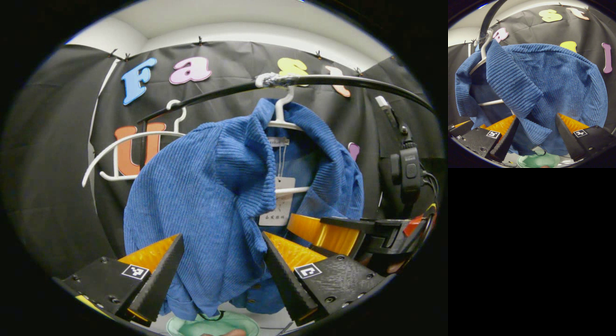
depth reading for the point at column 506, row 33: 524 millimeters
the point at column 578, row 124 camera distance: 79 millimeters
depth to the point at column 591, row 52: 369 millimeters
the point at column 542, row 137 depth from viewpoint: 76 millimeters
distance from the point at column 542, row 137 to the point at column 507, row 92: 82 millimeters
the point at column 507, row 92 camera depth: 75 millimeters
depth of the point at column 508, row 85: 75 millimeters
